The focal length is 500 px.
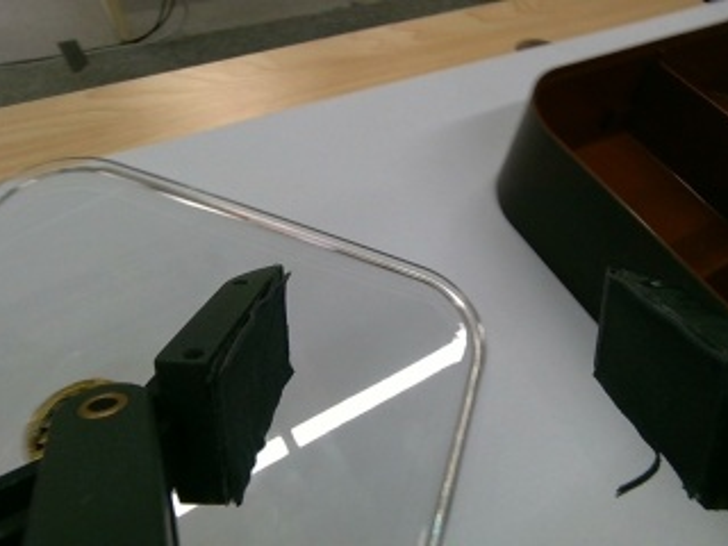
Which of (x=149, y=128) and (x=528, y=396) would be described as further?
(x=149, y=128)

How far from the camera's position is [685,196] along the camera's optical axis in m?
0.291

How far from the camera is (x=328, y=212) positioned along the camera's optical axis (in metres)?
0.269

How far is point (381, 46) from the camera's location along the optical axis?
0.400 meters

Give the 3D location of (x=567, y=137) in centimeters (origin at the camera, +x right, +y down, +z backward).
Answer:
(12.6, -8.4, -29.6)

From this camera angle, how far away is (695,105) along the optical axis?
10.78 inches

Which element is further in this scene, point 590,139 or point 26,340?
point 590,139

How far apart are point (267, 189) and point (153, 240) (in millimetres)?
63

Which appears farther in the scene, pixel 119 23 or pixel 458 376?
pixel 119 23

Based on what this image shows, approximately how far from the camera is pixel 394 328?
0.232 metres

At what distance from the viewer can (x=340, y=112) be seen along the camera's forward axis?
0.315 meters

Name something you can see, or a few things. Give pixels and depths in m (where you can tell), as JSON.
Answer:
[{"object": "clear lid", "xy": [89, 262]}, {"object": "brown tray", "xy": [567, 214], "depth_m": 0.233}]

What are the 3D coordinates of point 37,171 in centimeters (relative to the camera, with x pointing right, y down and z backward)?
(-17.0, -5.3, -27.0)

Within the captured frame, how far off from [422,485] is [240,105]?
268 millimetres

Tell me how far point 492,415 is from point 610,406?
57 millimetres

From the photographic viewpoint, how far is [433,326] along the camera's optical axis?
0.768ft

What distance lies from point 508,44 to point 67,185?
354mm

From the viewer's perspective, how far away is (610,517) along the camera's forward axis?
0.628 ft
